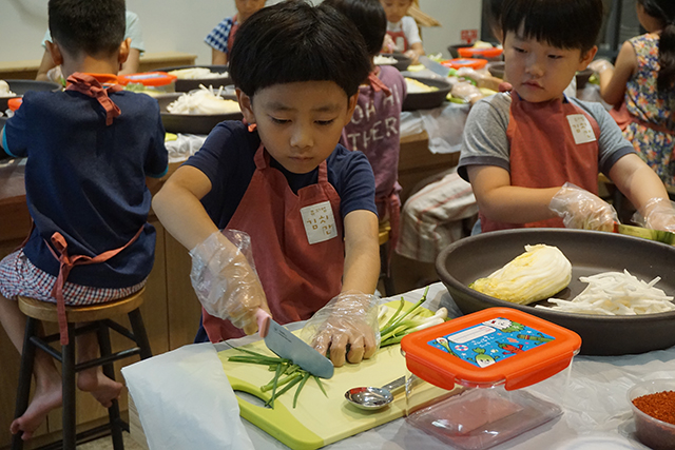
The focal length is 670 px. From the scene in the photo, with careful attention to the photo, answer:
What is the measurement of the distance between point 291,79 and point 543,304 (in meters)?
0.69

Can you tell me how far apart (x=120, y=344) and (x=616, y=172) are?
6.30ft

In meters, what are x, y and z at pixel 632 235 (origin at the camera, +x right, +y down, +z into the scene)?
(0.68, 0.02, 1.55)

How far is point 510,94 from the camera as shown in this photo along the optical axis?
6.66 ft

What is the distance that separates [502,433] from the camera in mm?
951

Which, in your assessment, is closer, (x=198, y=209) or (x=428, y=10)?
(x=198, y=209)

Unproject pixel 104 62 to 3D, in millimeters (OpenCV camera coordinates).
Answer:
(-816, -570, 2355)

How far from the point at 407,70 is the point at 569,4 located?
253 cm

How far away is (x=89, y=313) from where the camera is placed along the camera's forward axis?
2.05m

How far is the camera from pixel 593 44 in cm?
189

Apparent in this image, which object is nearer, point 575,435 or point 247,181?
point 575,435

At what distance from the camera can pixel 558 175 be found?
2.02 metres

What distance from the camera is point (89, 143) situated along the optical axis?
2.03 metres

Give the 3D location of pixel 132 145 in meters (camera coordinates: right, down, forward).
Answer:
(-0.64, -0.25, 2.11)

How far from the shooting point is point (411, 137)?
328 cm

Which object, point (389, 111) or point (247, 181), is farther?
point (389, 111)

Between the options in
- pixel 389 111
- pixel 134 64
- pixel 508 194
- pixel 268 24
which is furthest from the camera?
pixel 134 64

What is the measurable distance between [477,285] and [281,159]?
1.68ft

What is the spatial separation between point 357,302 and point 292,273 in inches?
15.2

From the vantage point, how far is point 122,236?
2.14 meters

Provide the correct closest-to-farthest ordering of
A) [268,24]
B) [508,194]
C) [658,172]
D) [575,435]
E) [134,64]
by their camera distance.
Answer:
[575,435] < [268,24] < [508,194] < [658,172] < [134,64]

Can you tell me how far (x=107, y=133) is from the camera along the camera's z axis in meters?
2.06

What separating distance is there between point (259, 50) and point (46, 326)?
1575 mm
